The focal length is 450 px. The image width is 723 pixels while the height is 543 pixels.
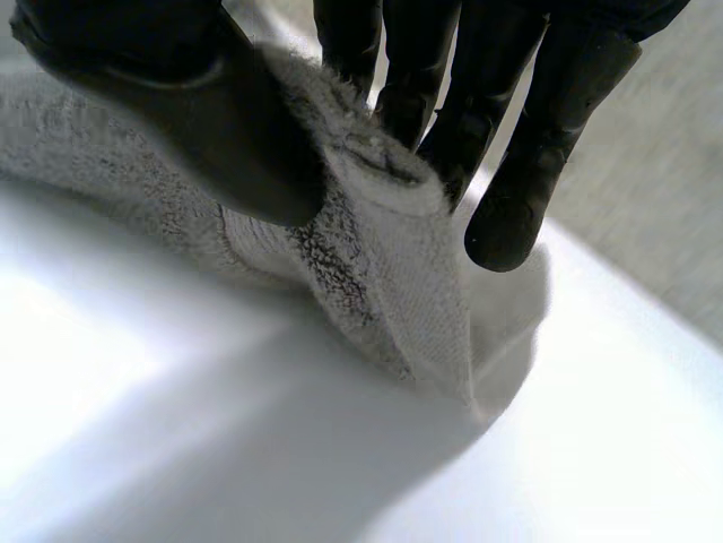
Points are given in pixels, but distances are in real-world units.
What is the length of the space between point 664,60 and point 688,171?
0.406ft

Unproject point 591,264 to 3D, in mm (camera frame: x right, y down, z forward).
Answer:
(270, -4, 512)

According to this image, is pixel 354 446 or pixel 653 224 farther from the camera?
pixel 653 224

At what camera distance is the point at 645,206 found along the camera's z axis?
0.522m

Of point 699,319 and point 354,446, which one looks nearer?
point 354,446

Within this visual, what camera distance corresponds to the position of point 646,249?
0.531 metres

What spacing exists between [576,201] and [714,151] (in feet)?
0.473

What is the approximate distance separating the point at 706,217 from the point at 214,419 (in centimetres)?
56.1

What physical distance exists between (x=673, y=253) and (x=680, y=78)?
7.62 inches

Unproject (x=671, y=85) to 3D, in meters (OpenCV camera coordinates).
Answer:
(0.344, -0.199, 0.482)

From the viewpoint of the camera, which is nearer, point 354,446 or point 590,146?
point 354,446

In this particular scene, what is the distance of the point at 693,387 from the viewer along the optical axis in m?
0.382

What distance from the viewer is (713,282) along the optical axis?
0.500 metres

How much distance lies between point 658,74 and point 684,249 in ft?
0.654

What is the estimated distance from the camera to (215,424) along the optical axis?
163mm

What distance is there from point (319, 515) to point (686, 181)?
1.775ft

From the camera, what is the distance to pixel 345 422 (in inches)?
7.44

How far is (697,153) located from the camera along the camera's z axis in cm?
48.3

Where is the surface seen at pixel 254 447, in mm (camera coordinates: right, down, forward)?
(-38, 66, 164)

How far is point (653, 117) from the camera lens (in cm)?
49.7

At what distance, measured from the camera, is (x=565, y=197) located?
0.570 m
